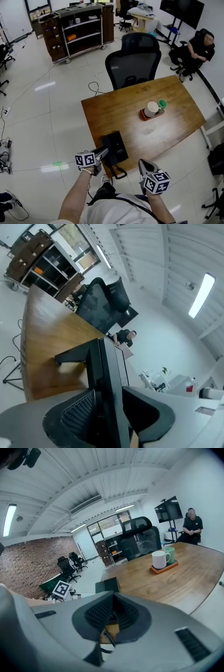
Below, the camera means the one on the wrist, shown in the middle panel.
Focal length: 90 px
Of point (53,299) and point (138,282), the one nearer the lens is point (53,299).
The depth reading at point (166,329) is 237 cm.
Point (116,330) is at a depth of 273 cm.
